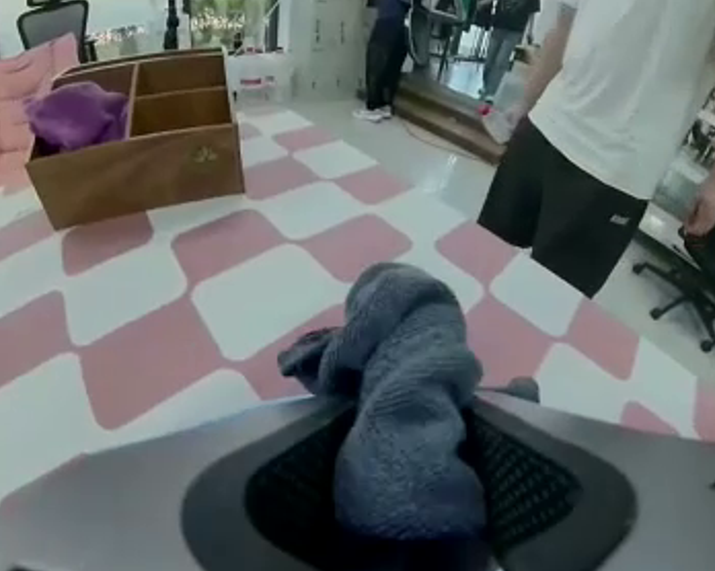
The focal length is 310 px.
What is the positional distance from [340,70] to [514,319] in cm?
331.9

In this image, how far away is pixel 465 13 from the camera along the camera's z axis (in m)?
3.038

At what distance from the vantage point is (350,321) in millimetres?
109

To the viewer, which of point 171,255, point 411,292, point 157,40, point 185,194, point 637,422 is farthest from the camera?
point 157,40

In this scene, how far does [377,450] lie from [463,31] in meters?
4.978

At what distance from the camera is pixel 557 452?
62 mm

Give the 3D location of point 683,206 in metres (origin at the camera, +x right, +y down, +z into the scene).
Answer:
(2.651, -0.568, 1.657)

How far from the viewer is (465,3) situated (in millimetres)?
2950

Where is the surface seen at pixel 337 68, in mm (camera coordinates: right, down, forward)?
(-258, -2154, 2669)

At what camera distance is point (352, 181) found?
332mm

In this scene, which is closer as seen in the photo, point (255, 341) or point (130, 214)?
point (255, 341)

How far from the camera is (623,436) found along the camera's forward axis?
0.194 feet

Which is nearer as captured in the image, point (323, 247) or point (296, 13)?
point (323, 247)

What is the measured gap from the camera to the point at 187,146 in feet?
0.798

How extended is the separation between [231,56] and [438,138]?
2.077 m

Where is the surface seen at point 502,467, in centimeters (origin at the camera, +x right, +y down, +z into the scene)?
(4.1, 5.5, 8.0)

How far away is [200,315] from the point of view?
0.205 meters

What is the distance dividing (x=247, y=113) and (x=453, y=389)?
1.659 ft

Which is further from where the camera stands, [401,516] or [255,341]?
[255,341]

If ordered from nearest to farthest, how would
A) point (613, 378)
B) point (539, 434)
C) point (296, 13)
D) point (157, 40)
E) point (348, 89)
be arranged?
1. point (539, 434)
2. point (613, 378)
3. point (157, 40)
4. point (296, 13)
5. point (348, 89)

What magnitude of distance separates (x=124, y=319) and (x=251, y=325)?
0.301ft

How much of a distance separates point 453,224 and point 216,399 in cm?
25.0

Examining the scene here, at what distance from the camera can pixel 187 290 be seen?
0.217 meters
